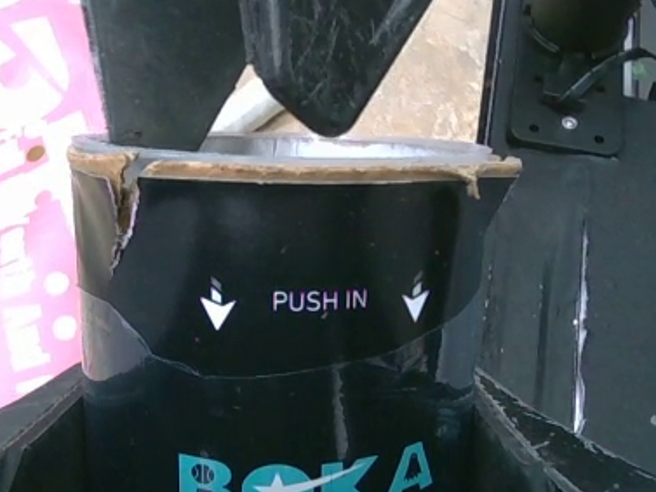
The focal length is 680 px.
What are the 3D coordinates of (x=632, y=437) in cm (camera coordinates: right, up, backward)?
(15.5, -9.8, -34.4)

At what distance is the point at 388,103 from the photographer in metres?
0.448

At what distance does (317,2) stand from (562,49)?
0.409 metres

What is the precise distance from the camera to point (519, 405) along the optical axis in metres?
0.110

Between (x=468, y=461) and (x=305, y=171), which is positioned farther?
(x=468, y=461)

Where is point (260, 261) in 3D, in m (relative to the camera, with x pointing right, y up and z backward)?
(-0.008, -0.002, -0.080)

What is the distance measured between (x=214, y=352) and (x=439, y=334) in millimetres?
31

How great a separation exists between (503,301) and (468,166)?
1.005 feet

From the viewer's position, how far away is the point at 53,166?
14.83 inches

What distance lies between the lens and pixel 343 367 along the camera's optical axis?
86 millimetres

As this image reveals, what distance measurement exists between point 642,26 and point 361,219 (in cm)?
46.7

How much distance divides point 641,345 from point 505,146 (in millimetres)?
144

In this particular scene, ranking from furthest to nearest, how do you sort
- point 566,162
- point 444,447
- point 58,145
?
point 566,162 > point 58,145 > point 444,447

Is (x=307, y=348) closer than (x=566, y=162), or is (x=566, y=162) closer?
(x=307, y=348)

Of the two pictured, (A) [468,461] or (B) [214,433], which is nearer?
(B) [214,433]

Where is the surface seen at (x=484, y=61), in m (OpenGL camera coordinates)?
(0.107, 0.126, -0.465)

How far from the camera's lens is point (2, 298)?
0.339 meters

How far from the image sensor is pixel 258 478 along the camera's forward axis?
8.9 cm

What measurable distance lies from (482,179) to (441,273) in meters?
0.014

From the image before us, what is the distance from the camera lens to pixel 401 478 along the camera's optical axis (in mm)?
95

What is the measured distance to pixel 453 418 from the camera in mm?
101

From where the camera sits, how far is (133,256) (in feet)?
0.278

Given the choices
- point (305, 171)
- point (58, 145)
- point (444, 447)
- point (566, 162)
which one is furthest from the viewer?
point (566, 162)
